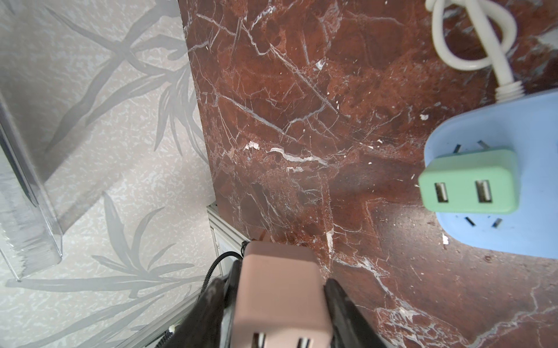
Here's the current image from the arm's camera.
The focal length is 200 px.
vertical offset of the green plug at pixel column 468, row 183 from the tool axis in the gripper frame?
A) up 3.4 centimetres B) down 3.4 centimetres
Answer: A)
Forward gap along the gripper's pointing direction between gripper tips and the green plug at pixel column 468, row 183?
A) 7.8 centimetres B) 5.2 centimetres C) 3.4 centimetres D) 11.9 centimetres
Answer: C)
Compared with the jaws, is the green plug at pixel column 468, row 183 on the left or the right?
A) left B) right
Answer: B)
